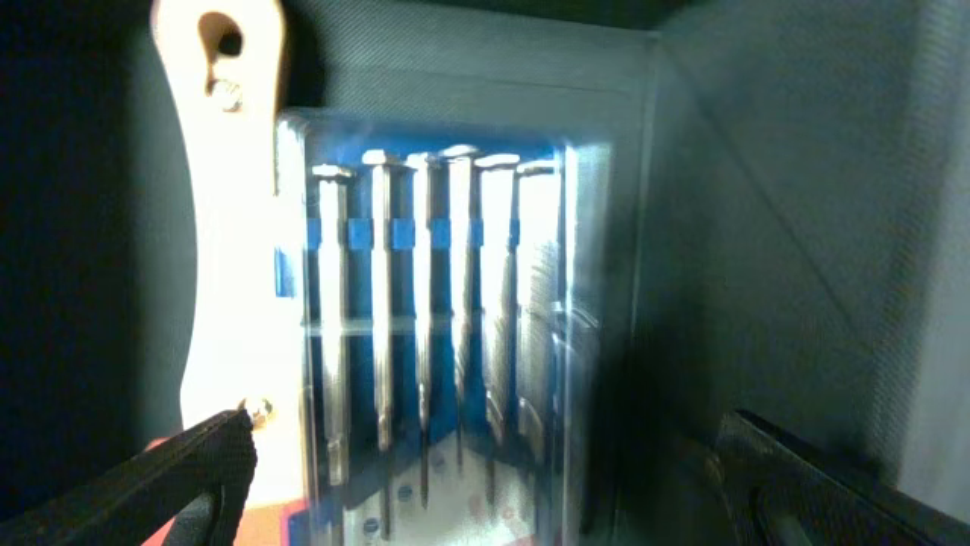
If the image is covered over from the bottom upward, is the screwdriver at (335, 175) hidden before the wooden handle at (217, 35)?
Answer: Yes
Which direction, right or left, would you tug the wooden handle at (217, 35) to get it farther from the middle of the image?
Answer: Left
